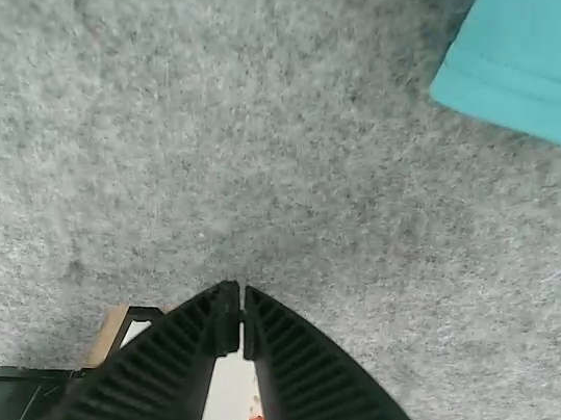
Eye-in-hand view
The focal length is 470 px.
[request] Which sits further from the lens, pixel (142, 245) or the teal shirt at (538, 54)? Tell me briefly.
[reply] Pixel (142, 245) is deeper.
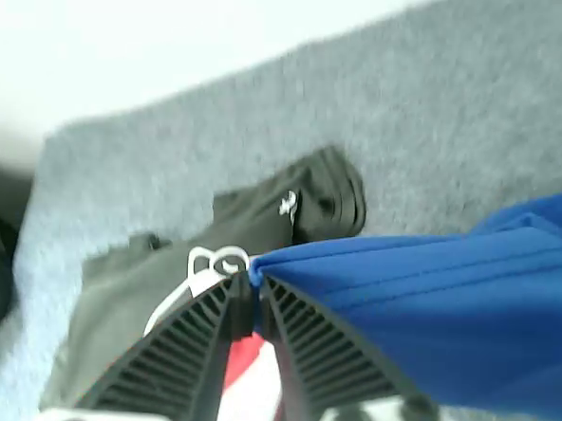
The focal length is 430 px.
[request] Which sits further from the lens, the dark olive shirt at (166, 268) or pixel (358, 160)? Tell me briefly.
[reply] Pixel (358, 160) is deeper.
